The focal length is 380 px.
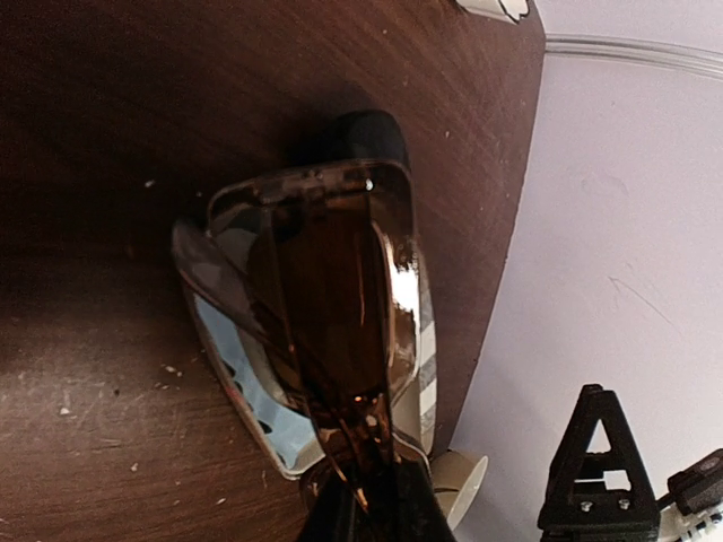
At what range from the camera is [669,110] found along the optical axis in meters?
0.424

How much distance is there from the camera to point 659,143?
435mm

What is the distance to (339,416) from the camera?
0.258ft

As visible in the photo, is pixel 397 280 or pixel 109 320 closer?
pixel 397 280

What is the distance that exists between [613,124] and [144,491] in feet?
2.241

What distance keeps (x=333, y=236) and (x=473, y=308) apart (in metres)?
0.371

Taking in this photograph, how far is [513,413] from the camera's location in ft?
1.675

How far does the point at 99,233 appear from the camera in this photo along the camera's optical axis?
0.106m

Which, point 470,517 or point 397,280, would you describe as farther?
point 470,517

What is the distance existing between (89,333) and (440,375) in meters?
0.338

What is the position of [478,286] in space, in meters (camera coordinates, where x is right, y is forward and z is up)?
(0.120, 0.417, -0.004)

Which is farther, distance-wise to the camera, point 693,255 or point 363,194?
point 693,255

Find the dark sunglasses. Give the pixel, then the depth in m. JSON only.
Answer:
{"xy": [328, 294], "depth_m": 0.076}

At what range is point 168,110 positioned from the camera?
0.115 metres

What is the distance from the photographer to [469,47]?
282mm

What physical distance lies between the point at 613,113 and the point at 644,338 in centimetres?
34.7

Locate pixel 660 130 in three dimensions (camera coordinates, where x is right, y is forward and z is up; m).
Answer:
(0.441, 0.434, 0.233)

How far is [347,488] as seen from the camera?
0.236 feet
